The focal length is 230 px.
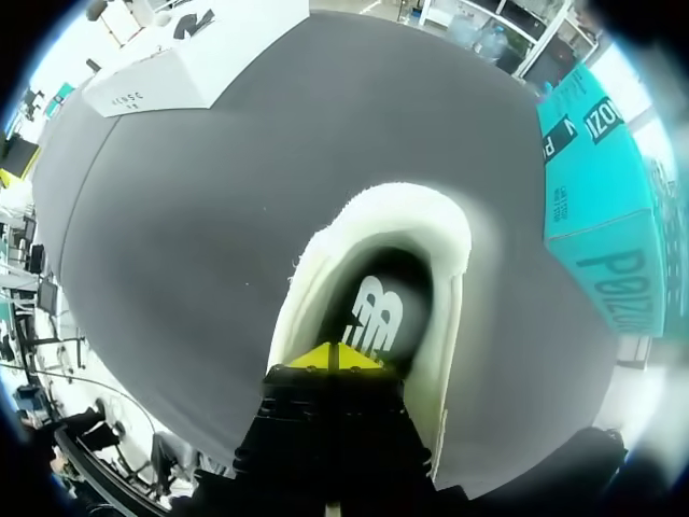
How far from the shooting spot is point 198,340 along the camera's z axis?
16.6 cm

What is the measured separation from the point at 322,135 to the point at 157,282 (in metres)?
0.213

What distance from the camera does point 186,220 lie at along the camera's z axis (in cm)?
17.8

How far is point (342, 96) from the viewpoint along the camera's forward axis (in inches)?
7.66

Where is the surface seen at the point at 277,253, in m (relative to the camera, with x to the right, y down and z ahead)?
(-0.047, -0.006, 0.175)

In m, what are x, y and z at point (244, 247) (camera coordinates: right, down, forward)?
(-0.075, -0.011, 0.175)

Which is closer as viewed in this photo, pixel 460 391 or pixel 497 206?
pixel 460 391

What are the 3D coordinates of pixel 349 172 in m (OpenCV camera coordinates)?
(0.010, -0.075, 0.183)

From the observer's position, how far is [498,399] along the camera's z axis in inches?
6.26

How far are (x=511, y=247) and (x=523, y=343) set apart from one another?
0.102 meters

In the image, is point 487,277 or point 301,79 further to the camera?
point 301,79

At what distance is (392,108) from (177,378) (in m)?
0.351

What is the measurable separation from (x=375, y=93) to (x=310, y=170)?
12.4 centimetres

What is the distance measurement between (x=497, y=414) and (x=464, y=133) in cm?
31.0

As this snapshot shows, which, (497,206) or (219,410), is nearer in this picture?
(219,410)

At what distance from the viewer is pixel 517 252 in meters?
0.177

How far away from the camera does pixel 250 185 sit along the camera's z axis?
0.182 metres

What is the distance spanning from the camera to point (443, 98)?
0.650 ft

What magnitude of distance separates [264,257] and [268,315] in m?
0.045

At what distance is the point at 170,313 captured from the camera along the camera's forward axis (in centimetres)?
16.8

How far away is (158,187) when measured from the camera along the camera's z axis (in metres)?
0.183
